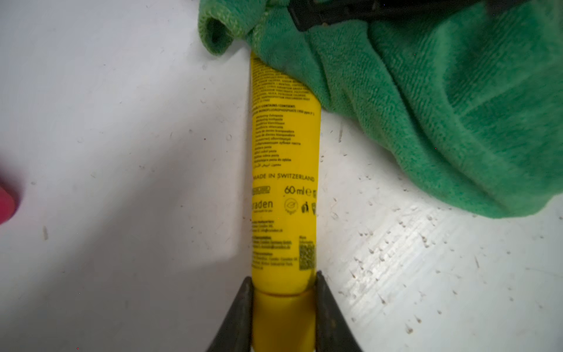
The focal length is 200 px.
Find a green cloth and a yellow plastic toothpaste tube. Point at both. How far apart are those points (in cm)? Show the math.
Green cloth: at (448, 87), depth ≈ 8.1 cm
Yellow plastic toothpaste tube: at (286, 106), depth ≈ 9.7 cm
Offset across the image ≈ 6.7 cm
Depth offset = 9.7 - 8.1 = 1.6 cm
Distance = √(offset across the image² + depth offset²) = √(6.7² + 1.6²) = 6.9 cm
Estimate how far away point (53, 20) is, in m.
0.136
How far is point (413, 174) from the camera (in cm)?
9.0
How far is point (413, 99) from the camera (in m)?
0.081
